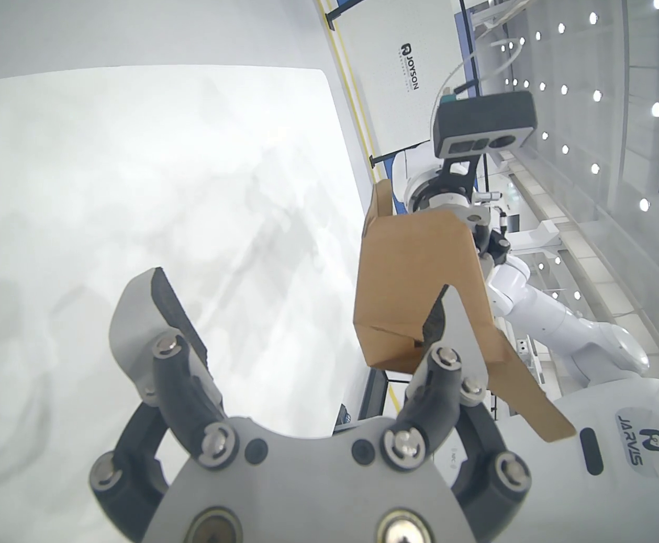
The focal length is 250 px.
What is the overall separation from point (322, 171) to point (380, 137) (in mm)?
2703

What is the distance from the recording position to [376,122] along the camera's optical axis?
274.0 cm

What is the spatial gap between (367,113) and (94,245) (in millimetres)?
3120

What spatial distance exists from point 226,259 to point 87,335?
5.63 inches

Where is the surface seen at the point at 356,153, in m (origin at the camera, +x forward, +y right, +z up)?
(2.635, 0.284, 1.238)

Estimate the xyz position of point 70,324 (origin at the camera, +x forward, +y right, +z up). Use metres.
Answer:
(0.144, -0.169, -0.034)

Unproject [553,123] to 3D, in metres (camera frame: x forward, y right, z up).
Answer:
(4.968, 4.521, 2.988)

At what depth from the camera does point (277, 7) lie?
1.56m

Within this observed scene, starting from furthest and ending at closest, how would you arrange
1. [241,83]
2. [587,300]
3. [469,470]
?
[587,300] > [241,83] > [469,470]

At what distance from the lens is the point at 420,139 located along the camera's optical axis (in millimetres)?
2693

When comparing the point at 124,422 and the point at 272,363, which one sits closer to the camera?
the point at 124,422

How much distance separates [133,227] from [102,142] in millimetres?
68

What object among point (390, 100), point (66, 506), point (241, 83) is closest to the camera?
point (66, 506)

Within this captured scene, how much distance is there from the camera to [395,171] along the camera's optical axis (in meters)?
0.37

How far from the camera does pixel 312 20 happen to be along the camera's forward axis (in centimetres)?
203.0

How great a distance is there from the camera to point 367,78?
2.53 metres

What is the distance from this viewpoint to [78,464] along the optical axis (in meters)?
0.13

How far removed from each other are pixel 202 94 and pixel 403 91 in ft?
9.41

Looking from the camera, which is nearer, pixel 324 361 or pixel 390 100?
pixel 324 361

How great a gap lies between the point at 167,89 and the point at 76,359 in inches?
9.82

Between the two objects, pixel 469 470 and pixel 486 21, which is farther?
pixel 486 21

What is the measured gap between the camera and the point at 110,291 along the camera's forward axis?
0.553 ft

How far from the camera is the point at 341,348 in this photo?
1.755 ft
